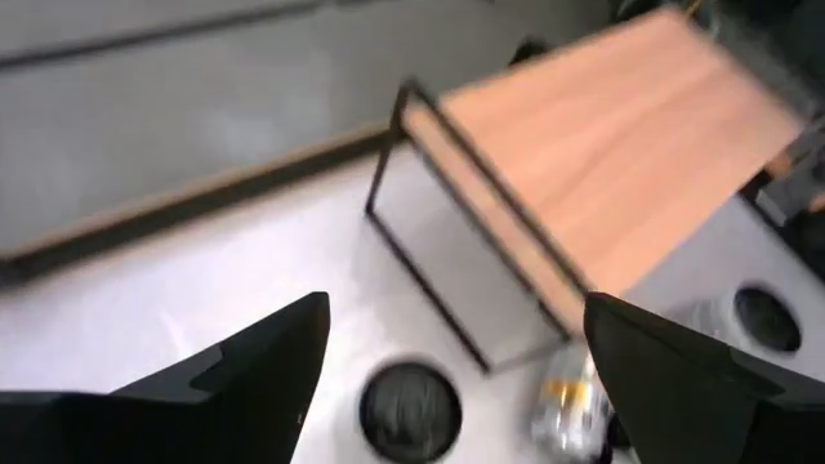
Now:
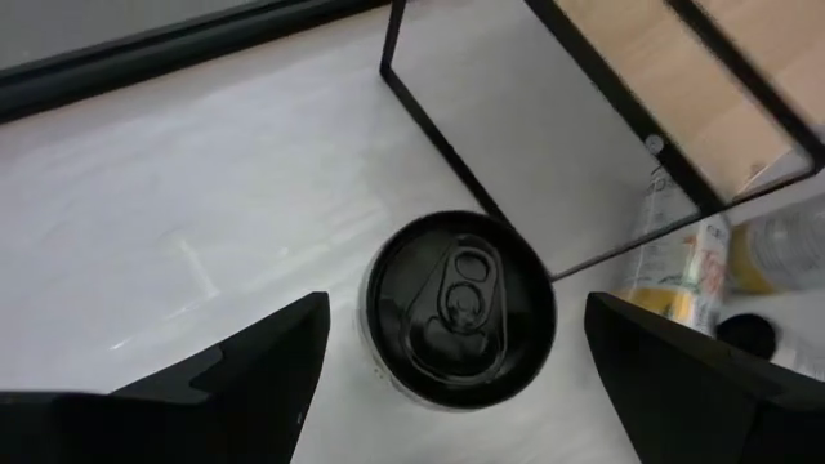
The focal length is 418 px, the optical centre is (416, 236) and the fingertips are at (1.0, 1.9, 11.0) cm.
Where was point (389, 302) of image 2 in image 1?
[372, 407]
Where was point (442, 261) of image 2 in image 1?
[401, 386]
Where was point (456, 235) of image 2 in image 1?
[409, 370]
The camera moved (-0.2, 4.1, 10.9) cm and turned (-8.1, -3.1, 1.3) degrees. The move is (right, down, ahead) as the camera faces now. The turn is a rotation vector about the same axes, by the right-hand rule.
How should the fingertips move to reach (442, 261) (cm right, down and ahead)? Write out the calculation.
Same point in image 1: (401, 386)
Lens distortion: small
Without the rotation = (401, 386) rotated by (8.1, 3.1, -1.3) degrees = (426, 322)
Parallax in y = 322 - 261 = 61 px
Pixels from centre = 322 - 236 = 86 px
Depth = (focal length * move down - pixels from centre * move ahead) / parallax = (418 * 4.1 - 86 * 10.9) / 61 = (1713.8 - 937.4) / 61 = 776.4 / 61 = 12.7 cm
Right of the camera = (x - centre x) * depth / focal length = (442 - 416) * 12.7 / 418 = 0.8 cm
Down from the camera = (y - centre y) * depth / focal length = (261 - 236) * 12.7 / 418 = 0.8 cm
From the fingertips = (right, down, depth) - fingertips = (0.8, 0.8, 12.7) - (1.0, 1.9, 11.0) = (-0.2, -1.1, 1.7) cm
Between the fingers? no
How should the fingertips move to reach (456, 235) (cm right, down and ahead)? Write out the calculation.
Same point in image 1: (409, 370)
Lens distortion: small
Without the rotation = (409, 370) rotated by (8.1, 3.1, -1.3) degrees = (434, 307)
Parallax in y = 307 - 235 = 72 px
Pixels from centre = 307 - 236 = 71 px
Depth = (focal length * move down - pixels from centre * move ahead) / parallax = (418 * 4.1 - 71 * 10.9) / 72 = (1713.8 - 773.9) / 72 = 939.9 / 72 = 13.1 cm
Right of the camera = (x - centre x) * depth / focal length = (456 - 416) * 13.1 / 418 = 1.3 cm
Down from the camera = (y - centre y) * depth / focal length = (235 - 236) * 13.1 / 418 = 0.0 cm
From the fingertips = (right, down, depth) - fingertips = (1.3, 0.0, 13.1) - (1.0, 1.9, 11.0) = (0.3, -1.9, 2.1) cm
Between the fingers? no
